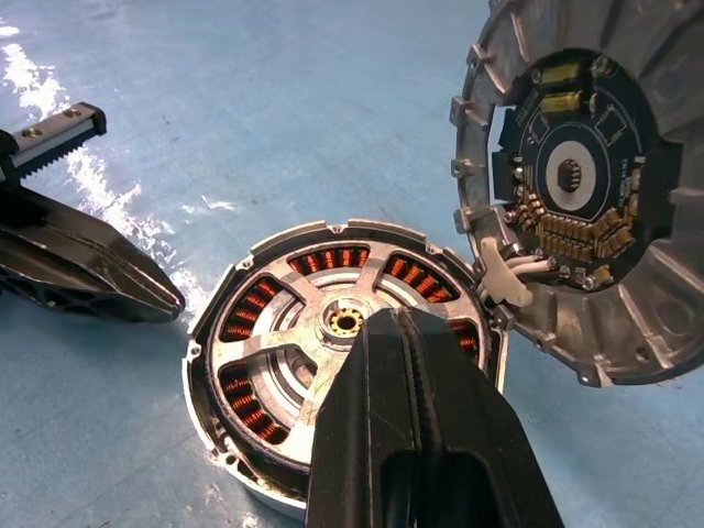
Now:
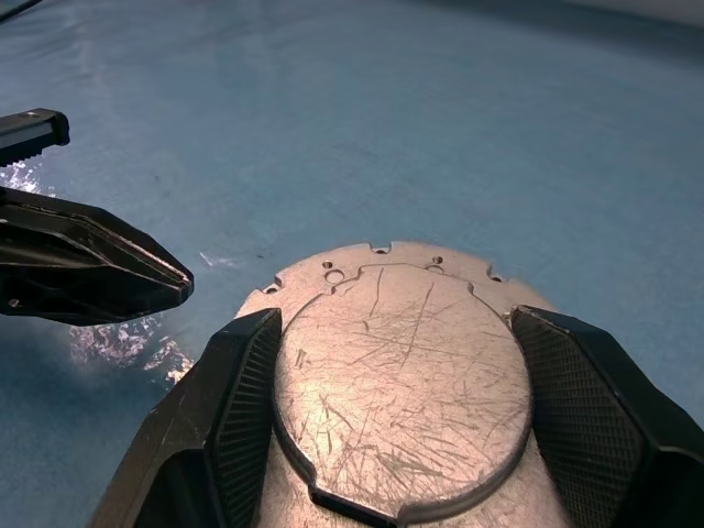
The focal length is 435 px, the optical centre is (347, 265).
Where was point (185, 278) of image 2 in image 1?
moved
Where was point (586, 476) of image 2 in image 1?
on the gripper
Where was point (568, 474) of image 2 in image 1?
on the gripper
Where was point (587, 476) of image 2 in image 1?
on the gripper
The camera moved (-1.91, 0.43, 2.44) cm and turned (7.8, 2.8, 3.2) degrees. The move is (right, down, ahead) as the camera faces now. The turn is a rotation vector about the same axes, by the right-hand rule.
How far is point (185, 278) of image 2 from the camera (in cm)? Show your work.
Same point in image 1: it moved, so can't triangulate
Estimated depth ~ 11.9 cm
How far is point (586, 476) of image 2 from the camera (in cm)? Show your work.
Same point in image 1: it moves with the camera, so can't triangulate
Estimated depth ~ 7.0 cm
